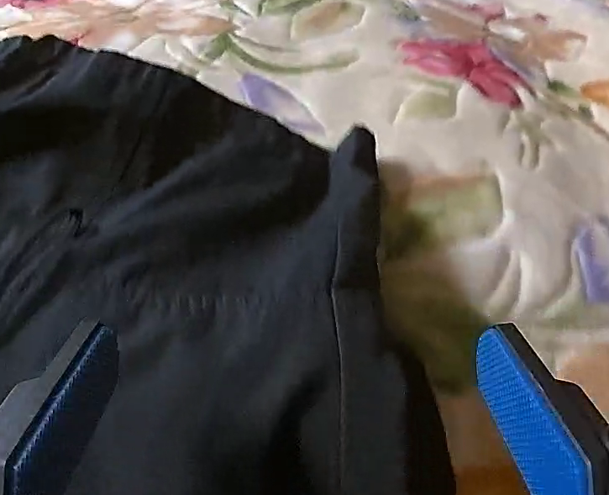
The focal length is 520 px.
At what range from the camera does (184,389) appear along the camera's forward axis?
0.604 ft

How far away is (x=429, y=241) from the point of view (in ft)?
1.01

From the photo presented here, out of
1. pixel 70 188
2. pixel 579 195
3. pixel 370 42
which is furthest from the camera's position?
pixel 370 42

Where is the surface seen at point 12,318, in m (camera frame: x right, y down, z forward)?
(-0.121, 0.032, 0.190)

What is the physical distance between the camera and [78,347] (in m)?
0.10

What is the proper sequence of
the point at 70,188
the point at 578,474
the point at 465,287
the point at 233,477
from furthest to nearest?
the point at 465,287, the point at 70,188, the point at 233,477, the point at 578,474

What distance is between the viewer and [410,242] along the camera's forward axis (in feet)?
1.00

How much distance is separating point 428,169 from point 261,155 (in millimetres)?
149

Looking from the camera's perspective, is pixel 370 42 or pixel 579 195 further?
pixel 370 42

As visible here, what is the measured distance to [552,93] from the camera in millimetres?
503

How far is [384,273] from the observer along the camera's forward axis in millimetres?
282

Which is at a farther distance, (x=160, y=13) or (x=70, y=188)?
(x=160, y=13)

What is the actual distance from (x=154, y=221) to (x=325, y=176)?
0.10 meters

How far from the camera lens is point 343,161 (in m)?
0.29

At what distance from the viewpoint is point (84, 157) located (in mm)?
254

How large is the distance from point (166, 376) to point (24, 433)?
0.371 ft

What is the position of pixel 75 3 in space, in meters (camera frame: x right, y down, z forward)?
(-0.269, -0.278, 0.511)

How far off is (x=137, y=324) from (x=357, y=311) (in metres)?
0.09

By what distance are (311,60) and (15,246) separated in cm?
34.5

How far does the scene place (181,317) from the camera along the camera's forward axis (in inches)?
8.13

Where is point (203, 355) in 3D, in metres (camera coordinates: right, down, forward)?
(-0.039, 0.042, 0.196)

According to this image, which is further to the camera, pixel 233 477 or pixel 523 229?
pixel 523 229

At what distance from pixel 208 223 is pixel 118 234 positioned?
4.2cm
